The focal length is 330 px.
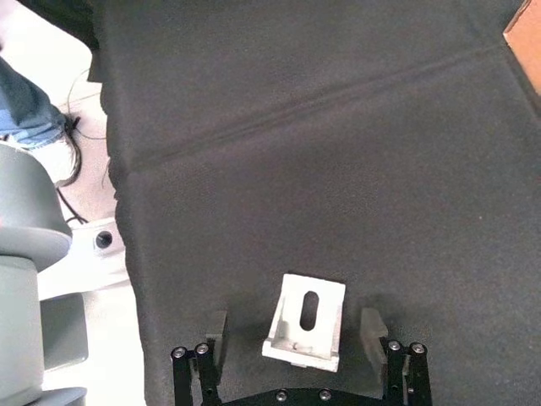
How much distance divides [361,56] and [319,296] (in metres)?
0.161

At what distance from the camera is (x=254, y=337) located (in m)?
0.194

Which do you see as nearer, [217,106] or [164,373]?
[164,373]

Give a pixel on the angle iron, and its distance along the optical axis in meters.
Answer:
(304,323), 0.188 meters

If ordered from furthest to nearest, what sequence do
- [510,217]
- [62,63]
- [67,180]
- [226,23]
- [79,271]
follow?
1. [62,63]
2. [67,180]
3. [79,271]
4. [226,23]
5. [510,217]

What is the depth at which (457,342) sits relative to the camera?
0.586 feet

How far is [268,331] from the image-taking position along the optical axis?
0.194 meters

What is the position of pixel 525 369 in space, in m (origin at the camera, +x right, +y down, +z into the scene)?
(0.133, 0.086, 0.172)

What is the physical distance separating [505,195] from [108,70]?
0.288 meters

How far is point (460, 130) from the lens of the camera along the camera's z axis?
0.204 m

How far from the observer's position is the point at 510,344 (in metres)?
0.175

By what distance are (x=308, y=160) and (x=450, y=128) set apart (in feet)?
0.294

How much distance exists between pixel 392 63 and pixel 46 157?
1148mm

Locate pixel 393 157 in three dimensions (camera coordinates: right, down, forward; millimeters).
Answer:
(77, -29, 206)

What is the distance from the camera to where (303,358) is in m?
0.164

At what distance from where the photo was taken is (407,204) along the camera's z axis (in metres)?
0.199

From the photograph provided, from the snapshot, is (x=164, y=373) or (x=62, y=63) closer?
(x=164, y=373)

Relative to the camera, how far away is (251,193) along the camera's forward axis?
0.214 m
